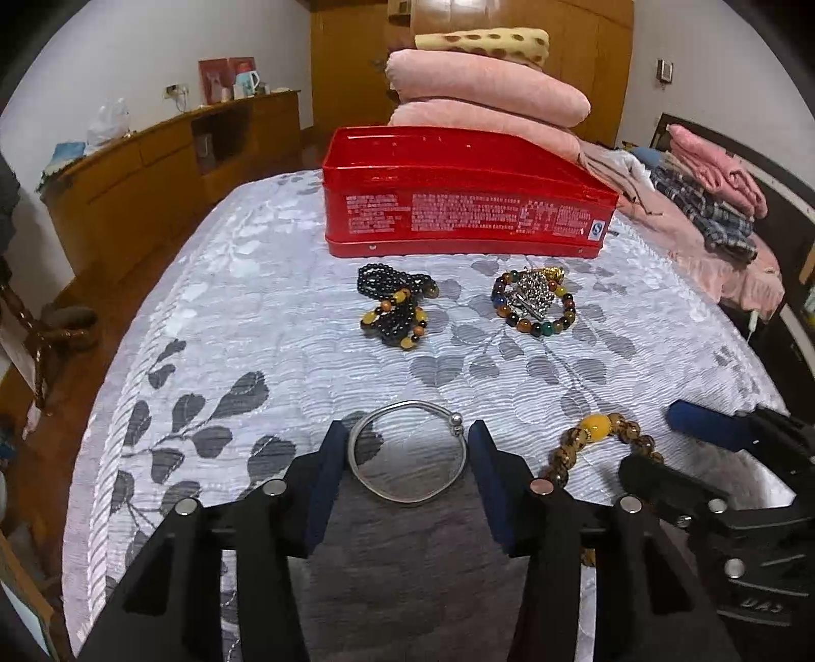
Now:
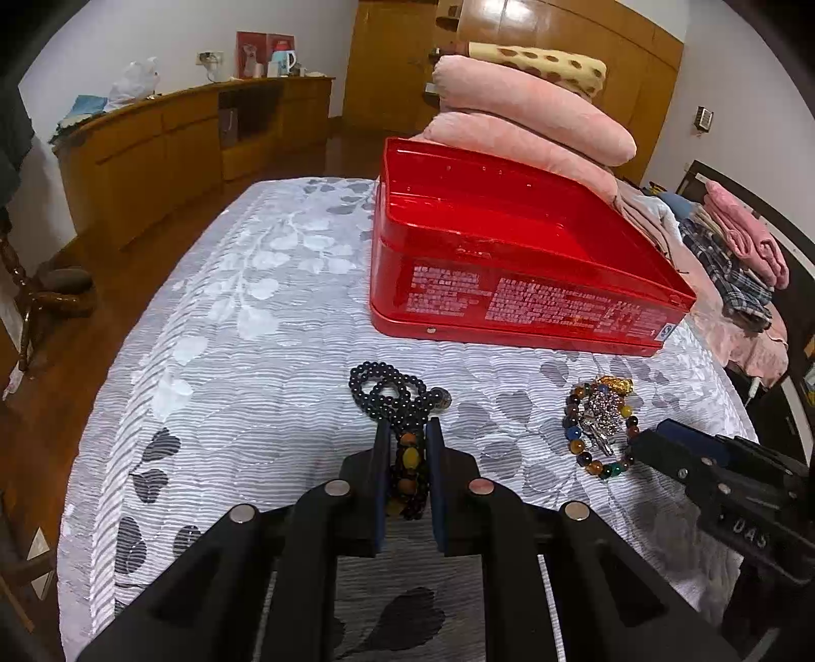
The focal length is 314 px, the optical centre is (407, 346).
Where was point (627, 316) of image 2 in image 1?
[545, 215]
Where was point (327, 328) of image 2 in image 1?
[296, 261]
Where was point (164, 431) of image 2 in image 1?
[174, 340]
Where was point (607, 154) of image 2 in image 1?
[562, 115]
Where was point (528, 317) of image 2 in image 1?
[448, 224]
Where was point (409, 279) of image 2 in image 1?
[345, 207]
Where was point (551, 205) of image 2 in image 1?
[493, 160]
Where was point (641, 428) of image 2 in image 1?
[578, 303]
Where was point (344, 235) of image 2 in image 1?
[310, 206]
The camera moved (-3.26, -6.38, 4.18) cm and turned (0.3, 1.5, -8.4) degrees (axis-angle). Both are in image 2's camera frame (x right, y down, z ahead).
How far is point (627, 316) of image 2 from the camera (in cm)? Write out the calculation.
Match in image 1: (545, 215)
Lens distortion: too large to triangulate
Depth by eye ≈ 17.1 cm
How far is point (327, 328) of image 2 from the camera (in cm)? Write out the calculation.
Match in image 1: (296, 261)
Lens distortion: too large to triangulate
Depth by eye ≈ 17.1 cm
